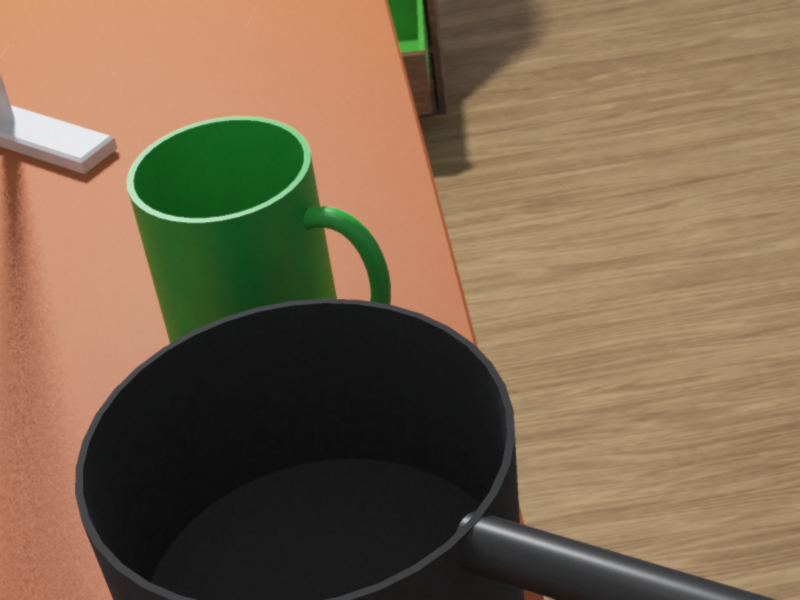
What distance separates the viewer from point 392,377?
667 millimetres

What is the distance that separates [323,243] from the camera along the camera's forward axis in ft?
2.39

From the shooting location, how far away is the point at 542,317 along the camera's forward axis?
2.17 meters

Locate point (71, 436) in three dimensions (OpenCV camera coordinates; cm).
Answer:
(-16.0, 6.6, 74.6)

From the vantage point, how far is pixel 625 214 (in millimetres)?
2337

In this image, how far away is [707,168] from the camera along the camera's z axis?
2406 millimetres

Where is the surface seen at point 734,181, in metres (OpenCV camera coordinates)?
(0.518, -0.183, 2.371)

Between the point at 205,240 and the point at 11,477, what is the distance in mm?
155

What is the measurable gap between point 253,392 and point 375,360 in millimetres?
57

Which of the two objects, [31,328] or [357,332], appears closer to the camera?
[357,332]

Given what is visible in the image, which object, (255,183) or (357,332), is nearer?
(357,332)

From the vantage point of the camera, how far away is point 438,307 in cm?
79.0

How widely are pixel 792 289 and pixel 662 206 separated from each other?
0.27 meters

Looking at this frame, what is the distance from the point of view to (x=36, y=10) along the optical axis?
1103mm

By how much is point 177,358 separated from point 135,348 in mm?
155

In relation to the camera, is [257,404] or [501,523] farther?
[257,404]

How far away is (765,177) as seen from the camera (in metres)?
2.37

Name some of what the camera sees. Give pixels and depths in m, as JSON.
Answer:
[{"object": "mug", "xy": [244, 243], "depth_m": 0.684}]
